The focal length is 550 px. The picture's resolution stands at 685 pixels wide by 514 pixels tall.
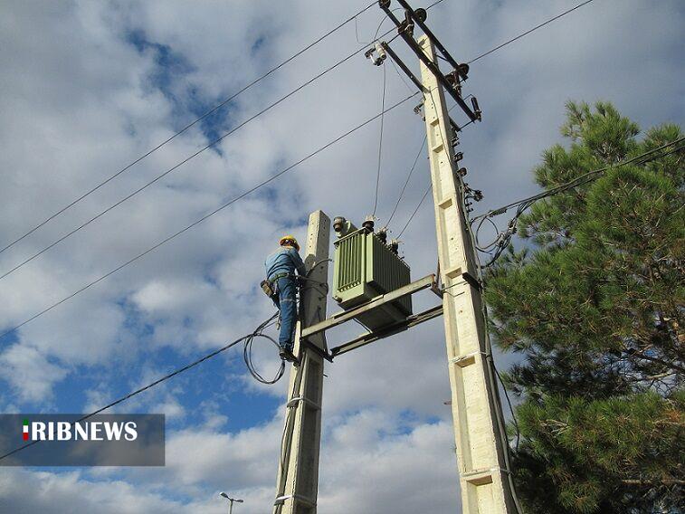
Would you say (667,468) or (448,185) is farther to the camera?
(448,185)

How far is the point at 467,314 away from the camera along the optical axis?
193 inches

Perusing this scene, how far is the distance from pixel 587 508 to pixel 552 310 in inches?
73.6

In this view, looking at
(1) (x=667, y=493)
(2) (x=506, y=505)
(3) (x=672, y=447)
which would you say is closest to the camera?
(2) (x=506, y=505)

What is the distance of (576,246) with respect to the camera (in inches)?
229

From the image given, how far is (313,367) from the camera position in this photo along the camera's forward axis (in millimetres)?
6418

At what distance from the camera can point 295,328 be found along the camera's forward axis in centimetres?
660

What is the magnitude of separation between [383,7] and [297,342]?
429cm

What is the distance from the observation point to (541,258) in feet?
21.3

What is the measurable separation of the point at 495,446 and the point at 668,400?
1709 millimetres

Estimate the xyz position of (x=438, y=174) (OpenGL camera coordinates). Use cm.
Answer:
(109, 94, -622)

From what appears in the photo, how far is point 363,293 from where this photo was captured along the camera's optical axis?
19.3 ft

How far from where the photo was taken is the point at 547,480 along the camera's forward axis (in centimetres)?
540

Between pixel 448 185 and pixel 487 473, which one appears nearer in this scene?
pixel 487 473

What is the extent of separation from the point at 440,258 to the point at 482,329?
0.94 meters

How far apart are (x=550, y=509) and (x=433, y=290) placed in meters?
2.42

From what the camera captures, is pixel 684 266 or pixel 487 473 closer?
pixel 487 473

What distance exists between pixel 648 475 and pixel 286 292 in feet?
13.7

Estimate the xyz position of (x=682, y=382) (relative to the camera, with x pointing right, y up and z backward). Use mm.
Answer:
(3405, -1254, -5457)

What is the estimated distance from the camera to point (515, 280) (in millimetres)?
6078

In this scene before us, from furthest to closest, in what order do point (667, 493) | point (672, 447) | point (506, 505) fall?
point (667, 493) → point (672, 447) → point (506, 505)

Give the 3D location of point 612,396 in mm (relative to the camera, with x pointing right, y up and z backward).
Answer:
(2805, -1454, -5672)

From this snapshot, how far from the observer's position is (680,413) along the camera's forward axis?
14.6 feet
